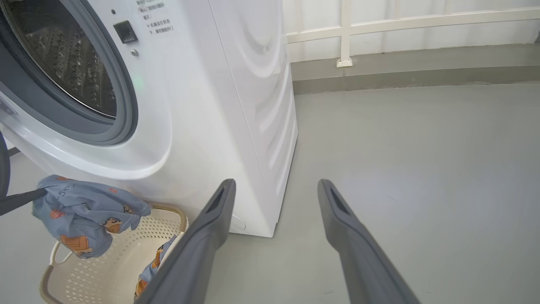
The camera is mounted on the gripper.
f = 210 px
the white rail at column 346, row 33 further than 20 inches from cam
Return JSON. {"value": true}
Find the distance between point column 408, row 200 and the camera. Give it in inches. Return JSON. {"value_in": 20}
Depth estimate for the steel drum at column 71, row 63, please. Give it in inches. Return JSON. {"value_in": 19}
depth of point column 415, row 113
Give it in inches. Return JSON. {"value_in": 29}
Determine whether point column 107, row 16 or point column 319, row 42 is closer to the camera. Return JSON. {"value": "point column 107, row 16"}
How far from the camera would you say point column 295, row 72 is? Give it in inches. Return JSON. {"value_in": 41}
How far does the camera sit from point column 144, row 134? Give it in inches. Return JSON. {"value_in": 14}
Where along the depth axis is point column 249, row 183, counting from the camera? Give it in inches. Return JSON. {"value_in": 14}
